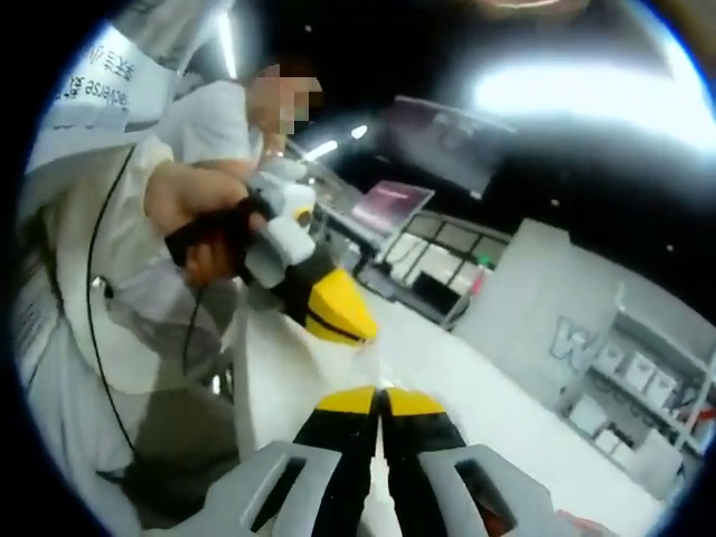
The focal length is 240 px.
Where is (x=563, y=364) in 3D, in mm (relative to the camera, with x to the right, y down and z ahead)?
(2004, 917, 1757)

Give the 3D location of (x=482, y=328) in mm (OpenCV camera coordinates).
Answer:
(1396, 651, 2722)

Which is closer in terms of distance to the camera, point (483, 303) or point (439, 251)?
point (483, 303)

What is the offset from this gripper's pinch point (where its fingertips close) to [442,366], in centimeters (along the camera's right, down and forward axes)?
(12.5, 11.9, 29.6)

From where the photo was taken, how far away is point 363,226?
869 mm

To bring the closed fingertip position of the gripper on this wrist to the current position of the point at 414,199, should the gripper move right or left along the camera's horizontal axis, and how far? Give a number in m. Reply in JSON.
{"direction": "right", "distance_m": 0.133}

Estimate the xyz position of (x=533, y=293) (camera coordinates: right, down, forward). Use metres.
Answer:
(1.966, 0.205, 2.416)

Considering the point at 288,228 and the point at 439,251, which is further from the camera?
the point at 439,251

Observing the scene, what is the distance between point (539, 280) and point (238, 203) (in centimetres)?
314.9

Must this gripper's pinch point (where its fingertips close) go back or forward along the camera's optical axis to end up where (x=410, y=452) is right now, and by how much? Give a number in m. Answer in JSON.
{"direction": "back", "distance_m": 0.069}

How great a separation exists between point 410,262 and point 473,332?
89.38 inches

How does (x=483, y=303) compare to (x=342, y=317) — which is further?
(x=483, y=303)

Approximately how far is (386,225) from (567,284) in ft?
8.649

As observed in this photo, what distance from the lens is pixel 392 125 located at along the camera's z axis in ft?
2.835

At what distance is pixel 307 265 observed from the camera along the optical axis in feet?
0.479

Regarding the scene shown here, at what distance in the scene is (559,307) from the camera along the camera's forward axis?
207.2 centimetres

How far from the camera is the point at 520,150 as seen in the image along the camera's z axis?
2172mm

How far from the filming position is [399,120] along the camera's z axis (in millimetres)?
852

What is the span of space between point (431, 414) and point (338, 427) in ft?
0.123

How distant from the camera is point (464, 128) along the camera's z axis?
0.716 m

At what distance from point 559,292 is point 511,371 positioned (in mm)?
1094

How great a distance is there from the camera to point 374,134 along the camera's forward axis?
88.9cm

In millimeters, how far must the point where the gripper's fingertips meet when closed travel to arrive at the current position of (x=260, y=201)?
136

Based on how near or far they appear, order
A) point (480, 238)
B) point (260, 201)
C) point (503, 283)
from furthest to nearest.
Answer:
1. point (480, 238)
2. point (503, 283)
3. point (260, 201)

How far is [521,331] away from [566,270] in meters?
0.966

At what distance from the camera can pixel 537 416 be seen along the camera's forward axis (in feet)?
1.544

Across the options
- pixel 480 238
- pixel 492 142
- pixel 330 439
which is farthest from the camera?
pixel 480 238
